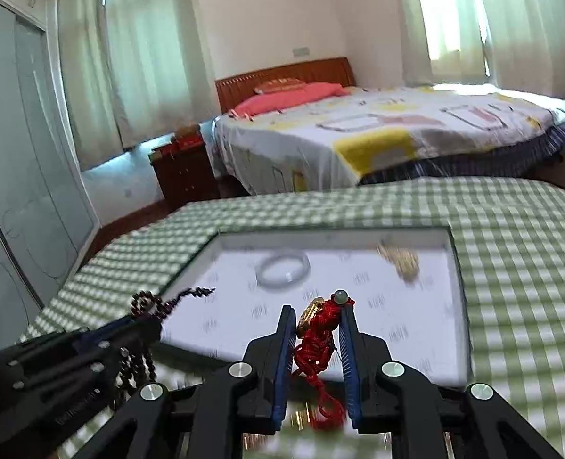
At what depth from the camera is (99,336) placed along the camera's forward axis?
15.0 cm

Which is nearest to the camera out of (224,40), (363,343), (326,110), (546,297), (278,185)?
(363,343)

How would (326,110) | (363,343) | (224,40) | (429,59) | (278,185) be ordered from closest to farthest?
(363,343) < (278,185) < (326,110) < (429,59) < (224,40)

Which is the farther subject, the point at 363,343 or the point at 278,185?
the point at 278,185

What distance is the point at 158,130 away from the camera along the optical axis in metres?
2.233

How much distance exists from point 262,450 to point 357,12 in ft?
9.931

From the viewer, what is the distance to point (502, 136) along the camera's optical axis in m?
0.769

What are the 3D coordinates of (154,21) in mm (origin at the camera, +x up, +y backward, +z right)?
(1789, -1859, -1169)

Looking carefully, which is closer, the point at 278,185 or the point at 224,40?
the point at 278,185

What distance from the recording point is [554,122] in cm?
86.0

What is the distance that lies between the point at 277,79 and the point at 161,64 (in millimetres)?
1083

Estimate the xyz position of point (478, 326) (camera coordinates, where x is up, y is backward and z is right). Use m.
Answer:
(-0.088, -0.209, 0.176)

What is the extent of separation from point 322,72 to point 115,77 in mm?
1927

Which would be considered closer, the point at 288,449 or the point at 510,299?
the point at 288,449

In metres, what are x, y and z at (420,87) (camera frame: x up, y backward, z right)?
(1.098, -1.840, 1.012)

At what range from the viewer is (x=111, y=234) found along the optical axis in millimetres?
2281

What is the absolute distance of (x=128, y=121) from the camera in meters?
2.077

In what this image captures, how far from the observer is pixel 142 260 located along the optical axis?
511 millimetres

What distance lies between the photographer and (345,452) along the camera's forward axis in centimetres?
15.5

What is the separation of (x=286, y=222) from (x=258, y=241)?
0.296 ft

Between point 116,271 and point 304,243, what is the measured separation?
1.251ft

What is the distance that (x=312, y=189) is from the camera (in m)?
0.779

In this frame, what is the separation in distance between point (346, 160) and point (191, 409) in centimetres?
61.2
